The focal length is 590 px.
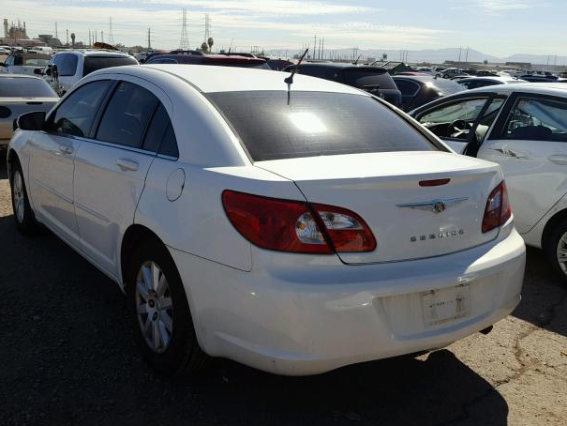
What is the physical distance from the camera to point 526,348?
368cm

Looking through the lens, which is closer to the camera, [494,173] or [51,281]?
[494,173]

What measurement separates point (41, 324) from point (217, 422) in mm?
1566

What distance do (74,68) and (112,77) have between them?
413 inches

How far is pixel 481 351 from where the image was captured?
3.60 m

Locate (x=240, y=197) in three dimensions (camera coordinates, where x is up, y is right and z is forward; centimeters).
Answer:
(7, -19, 258)

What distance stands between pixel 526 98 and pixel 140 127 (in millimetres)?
3324

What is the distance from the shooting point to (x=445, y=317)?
8.86 ft

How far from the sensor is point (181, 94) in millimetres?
3226

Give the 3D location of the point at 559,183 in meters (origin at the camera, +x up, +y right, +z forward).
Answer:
(0.23, 2.16, 4.64)

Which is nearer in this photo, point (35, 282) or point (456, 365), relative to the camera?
point (456, 365)

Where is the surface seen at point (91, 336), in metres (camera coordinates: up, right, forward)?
(-0.75, -1.17, 3.62)

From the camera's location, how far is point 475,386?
3.21 m

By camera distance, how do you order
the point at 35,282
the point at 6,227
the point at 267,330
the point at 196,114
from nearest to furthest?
1. the point at 267,330
2. the point at 196,114
3. the point at 35,282
4. the point at 6,227

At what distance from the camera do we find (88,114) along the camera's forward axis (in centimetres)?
418

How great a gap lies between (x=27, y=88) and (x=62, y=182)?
603 cm

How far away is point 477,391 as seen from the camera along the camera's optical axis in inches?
124

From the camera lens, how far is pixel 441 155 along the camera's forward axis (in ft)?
10.6

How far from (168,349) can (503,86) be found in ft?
12.7

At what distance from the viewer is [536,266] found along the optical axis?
17.2 feet

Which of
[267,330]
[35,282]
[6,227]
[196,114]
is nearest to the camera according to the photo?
[267,330]

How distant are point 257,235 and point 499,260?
4.07 ft

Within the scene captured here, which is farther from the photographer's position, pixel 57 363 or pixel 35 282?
pixel 35 282
